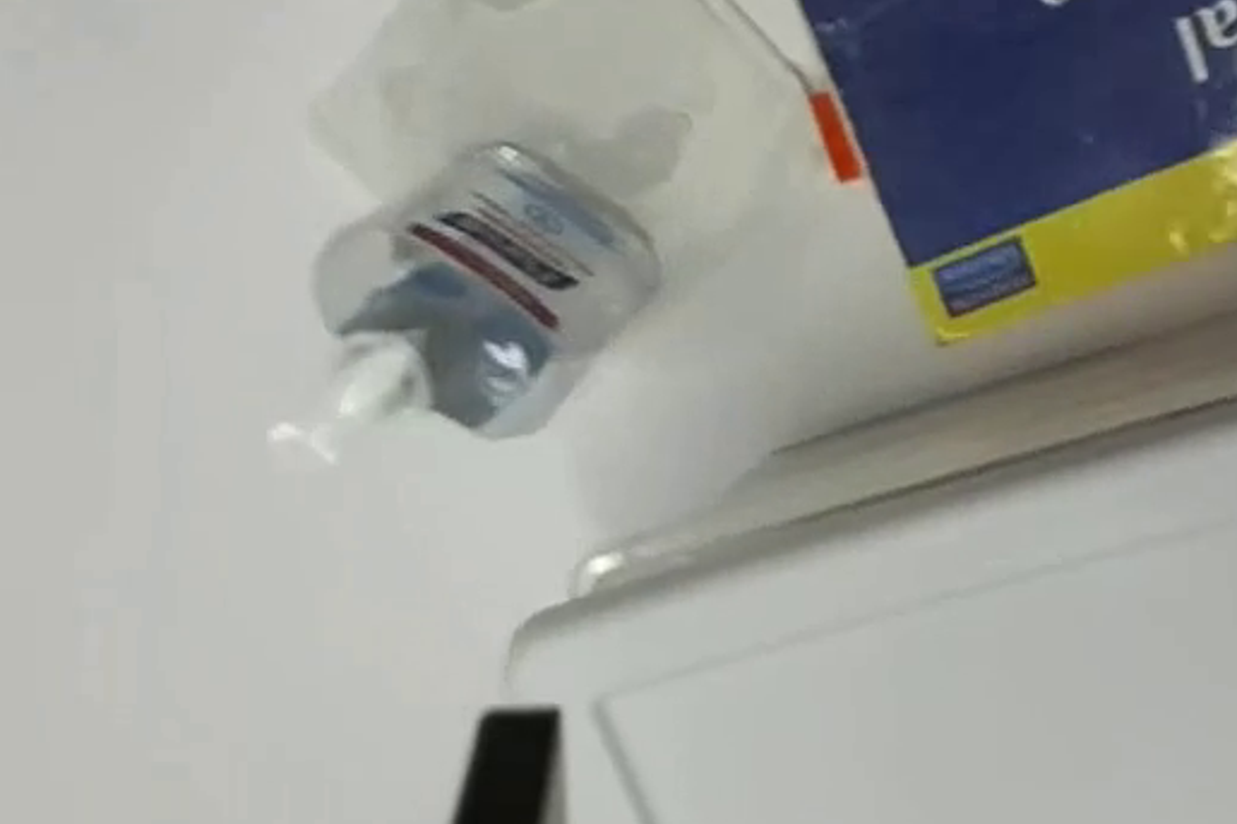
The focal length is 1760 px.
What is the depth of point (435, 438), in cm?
59.0
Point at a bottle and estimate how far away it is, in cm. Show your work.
Pixel: (491, 277)
Edge pixels: (341, 232), (551, 415)
Span in pixels = √((551 - 341)² + (415 - 232)²) = 279 px
Actual span ≈ 7.5 cm
Depth = focal length × actual span / span in pixels = 1760 × 7.5 / 279 = 47.3 cm
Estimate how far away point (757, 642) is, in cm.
44.1
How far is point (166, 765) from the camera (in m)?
0.68
